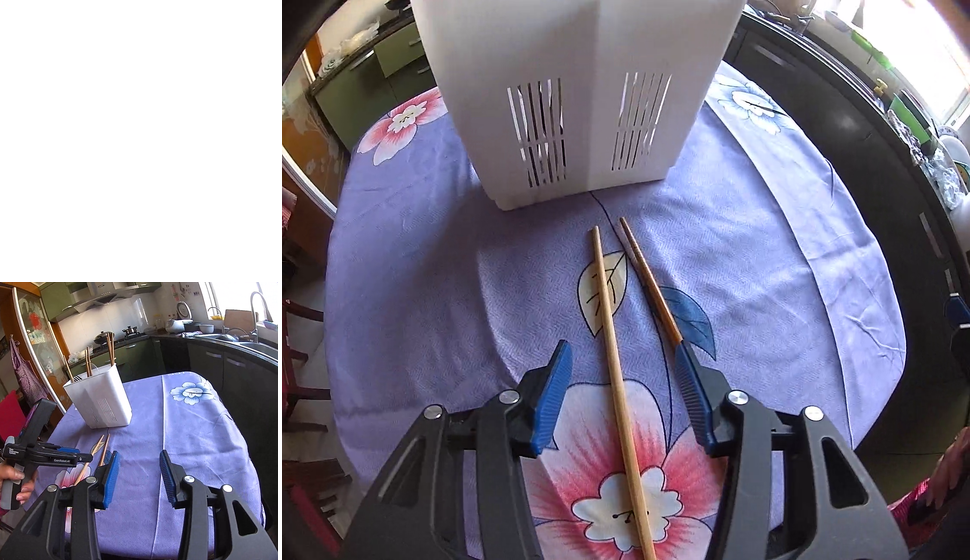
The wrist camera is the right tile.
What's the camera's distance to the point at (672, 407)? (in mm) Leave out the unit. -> 141
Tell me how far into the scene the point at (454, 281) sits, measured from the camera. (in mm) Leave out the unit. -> 148
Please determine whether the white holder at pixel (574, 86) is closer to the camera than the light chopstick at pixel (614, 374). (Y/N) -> Y.
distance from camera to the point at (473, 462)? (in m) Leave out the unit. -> 0.114
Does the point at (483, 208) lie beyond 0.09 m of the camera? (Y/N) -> Y.
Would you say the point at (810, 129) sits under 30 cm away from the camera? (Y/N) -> N.
